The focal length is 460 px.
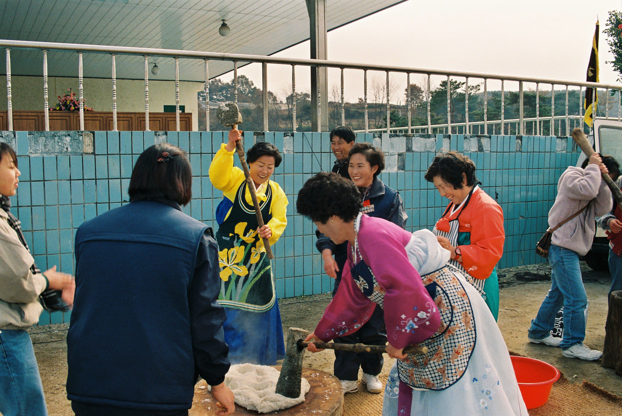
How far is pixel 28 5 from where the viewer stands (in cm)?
841

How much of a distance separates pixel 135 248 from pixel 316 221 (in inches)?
31.9

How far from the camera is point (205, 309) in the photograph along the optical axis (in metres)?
1.57

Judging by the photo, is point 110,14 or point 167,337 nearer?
point 167,337

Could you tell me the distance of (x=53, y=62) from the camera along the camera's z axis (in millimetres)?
12875

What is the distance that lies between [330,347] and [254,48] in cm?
1188

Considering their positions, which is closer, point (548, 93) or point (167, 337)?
point (167, 337)

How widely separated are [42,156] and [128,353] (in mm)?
3432

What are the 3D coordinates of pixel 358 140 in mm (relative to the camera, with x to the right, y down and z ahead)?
(574, -824, 5578)

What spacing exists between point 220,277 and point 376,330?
4.57ft

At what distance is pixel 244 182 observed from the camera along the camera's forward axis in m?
3.30

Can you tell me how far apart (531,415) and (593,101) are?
230 inches

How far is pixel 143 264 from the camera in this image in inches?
59.2

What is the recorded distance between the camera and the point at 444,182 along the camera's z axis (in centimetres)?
288

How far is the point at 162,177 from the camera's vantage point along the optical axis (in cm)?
162

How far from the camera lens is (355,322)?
2199 millimetres

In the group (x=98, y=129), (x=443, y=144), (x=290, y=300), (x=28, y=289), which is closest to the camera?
(x=28, y=289)

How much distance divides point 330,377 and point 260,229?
111cm

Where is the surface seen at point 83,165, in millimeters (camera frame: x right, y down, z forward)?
(-2159, -404, 4340)

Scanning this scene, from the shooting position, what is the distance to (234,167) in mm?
3461

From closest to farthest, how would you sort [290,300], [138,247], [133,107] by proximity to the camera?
[138,247], [290,300], [133,107]

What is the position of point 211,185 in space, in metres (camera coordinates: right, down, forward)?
(-1.06, -0.24, 4.88)

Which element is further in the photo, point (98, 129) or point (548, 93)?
point (98, 129)
